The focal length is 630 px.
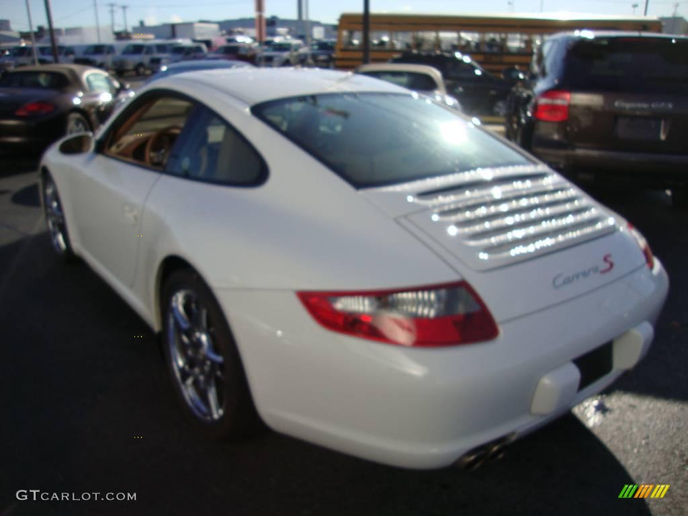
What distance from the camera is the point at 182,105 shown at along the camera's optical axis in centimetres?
331

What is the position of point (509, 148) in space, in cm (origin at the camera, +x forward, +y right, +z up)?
(311, 81, 54)

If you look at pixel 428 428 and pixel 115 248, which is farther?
pixel 115 248

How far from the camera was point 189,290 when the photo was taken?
252 centimetres

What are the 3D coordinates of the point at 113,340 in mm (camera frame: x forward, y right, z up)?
(3500, -1277, -459)

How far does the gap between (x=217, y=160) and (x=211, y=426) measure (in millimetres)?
1096

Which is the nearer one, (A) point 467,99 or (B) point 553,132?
(B) point 553,132

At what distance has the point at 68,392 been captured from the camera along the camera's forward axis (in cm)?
297

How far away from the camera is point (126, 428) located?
2691 mm

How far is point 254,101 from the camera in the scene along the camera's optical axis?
2.74 metres

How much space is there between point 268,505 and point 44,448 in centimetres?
99

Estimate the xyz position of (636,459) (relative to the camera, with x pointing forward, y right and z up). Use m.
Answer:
(2.51, 1.16, -0.80)

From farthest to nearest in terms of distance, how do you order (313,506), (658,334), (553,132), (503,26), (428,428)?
1. (503,26)
2. (553,132)
3. (658,334)
4. (313,506)
5. (428,428)

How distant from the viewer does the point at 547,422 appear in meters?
2.15

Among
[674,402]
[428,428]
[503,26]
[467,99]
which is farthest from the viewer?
[503,26]

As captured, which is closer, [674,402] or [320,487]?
[320,487]

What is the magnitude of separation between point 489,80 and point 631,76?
10.3 metres

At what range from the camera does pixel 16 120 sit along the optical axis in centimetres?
866

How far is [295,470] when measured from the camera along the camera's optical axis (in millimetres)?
2447

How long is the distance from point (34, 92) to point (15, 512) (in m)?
8.31

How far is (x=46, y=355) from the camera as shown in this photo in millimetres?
3334

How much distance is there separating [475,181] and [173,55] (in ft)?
133

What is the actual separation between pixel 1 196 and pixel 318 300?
258 inches
